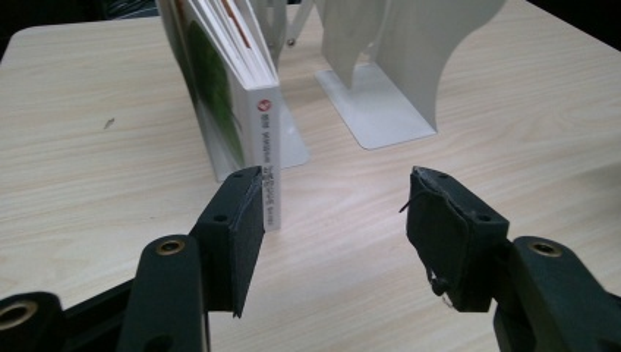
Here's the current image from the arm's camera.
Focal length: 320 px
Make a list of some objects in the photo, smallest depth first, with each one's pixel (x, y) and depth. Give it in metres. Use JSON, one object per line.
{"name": "white book", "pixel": [218, 46], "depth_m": 0.154}
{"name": "white metal bookend", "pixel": [270, 15], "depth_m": 0.316}
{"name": "white metal bookend", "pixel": [387, 59], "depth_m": 0.376}

